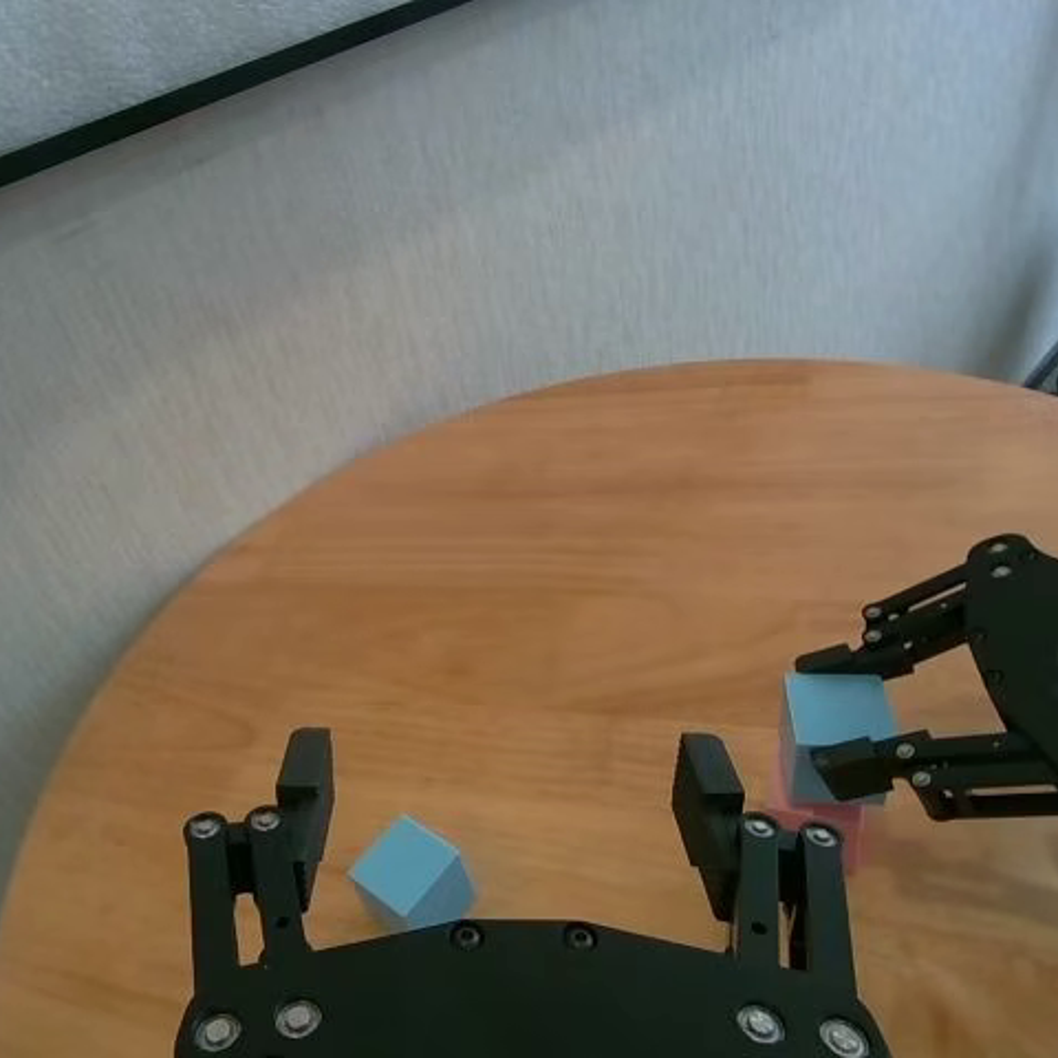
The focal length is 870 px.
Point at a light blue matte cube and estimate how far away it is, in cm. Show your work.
Pixel: (413, 882)
Opposite edges: (379, 919), (450, 847)
Apparent size = sqrt((450 - 379)^2 + (919 - 847)^2) = 101 px
Actual size: about 3.5 cm
Distance from the camera = focal length * actual size / apparent size = 870 * 3.5 / 101 = 30.1 cm
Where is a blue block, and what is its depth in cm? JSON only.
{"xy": [829, 710], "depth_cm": 27.3}
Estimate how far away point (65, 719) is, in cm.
50.9
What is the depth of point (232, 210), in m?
0.485
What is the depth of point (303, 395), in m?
0.555
